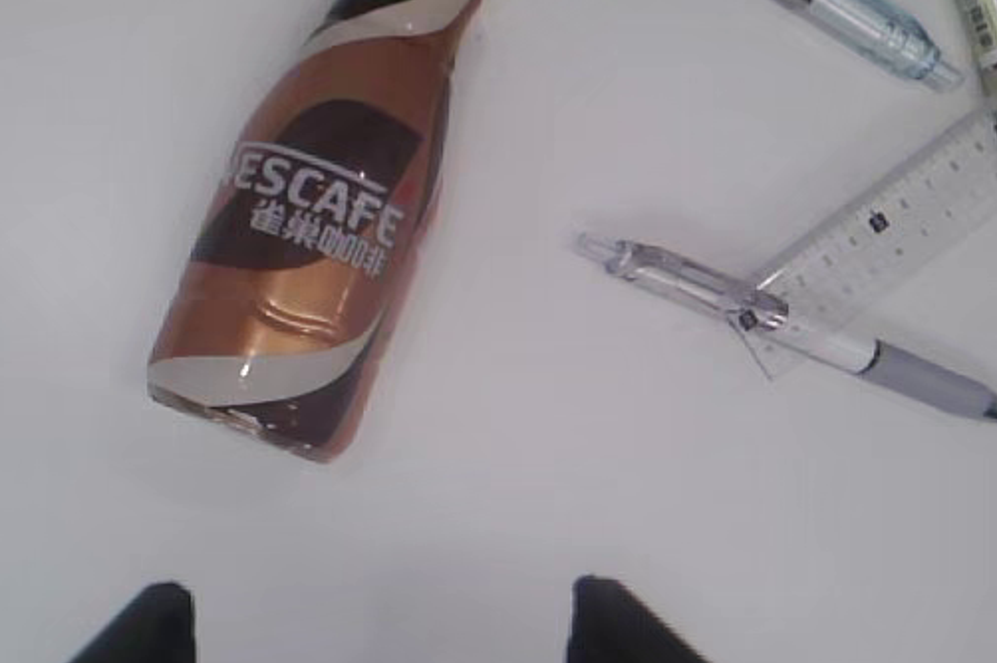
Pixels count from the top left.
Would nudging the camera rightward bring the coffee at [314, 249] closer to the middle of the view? no
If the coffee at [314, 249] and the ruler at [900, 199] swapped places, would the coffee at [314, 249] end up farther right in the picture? yes
